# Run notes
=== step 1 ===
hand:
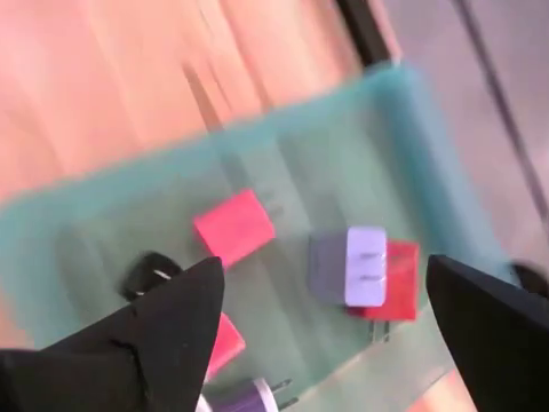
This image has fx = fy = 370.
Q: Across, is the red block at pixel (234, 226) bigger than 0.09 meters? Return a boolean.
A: False
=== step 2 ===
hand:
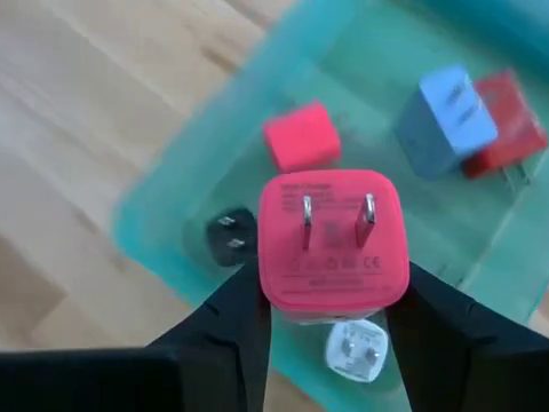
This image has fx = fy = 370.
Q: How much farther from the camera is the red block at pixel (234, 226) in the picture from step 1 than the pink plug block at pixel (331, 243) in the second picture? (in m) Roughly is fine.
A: 0.12 meters.
